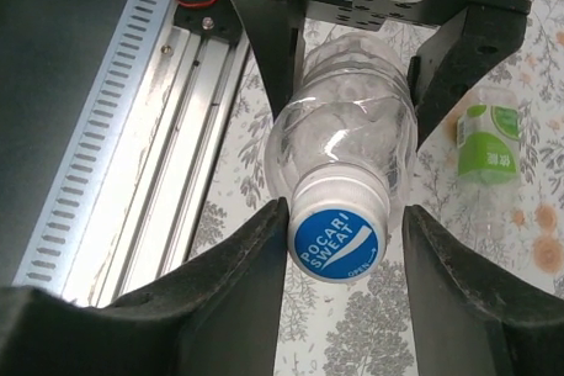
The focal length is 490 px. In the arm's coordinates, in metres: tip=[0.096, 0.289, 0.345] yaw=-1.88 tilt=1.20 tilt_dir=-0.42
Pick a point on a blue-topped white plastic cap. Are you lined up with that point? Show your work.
Blue-topped white plastic cap: at (338, 241)
Where the gripper would land, going straight down: (345, 214)
Offset right in the image ≈ -0.004 m
Offset up in the image ≈ -0.010 m
Image right, in the arm's axes = (cos(yaw), sin(yaw)) = (cos(-1.88), sin(-1.88)) = (-0.304, -0.953)
Image up, in the arm's axes = (-sin(yaw), cos(yaw)) = (0.953, -0.304)
Move = offset right * image right + offset up * image up = -0.004 * (-0.304, -0.953) + (-0.010) * (0.953, -0.304) = (-0.008, 0.007) m
Target = tip + move = (0.096, 0.289) + (-0.008, 0.007) = (0.088, 0.296) m
Distance to move = sqrt((-0.008)^2 + 0.007^2) = 0.011 m
Lined up (within 0.02 m)? 0.011 < 0.02, so yes
